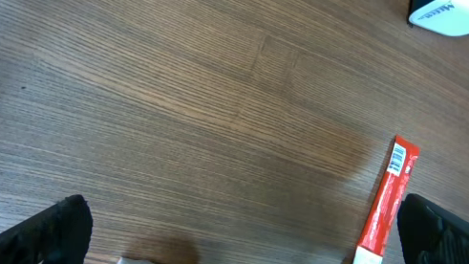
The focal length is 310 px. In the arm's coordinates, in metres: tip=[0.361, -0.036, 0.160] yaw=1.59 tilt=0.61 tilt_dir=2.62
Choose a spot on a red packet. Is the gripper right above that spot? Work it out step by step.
Red packet: at (405, 150)
Where the gripper would land: (175, 153)
Error right in the image ≈ 0.252 m
Error up in the image ≈ -0.004 m
Image right, in the arm's axes = (cos(yaw), sin(yaw)) = (cos(1.59), sin(1.59)) = (-0.019, 1.000)
Image up, in the arm's axes = (-sin(yaw), cos(yaw)) = (-1.000, -0.019)
Move = error right × image right + error up × image up = 0.252 × (-0.019, 1.000) + (-0.004) × (-1.000, -0.019) = (-0.001, 0.252) m
New position = tip + move = (0.361, -0.036) + (-0.001, 0.252) = (0.360, 0.216) m
Distance to move = √((-0.001)² + 0.252²) = 0.252 m
Lined up (within 0.02 m)? 0.252 ≥ 0.02, so no
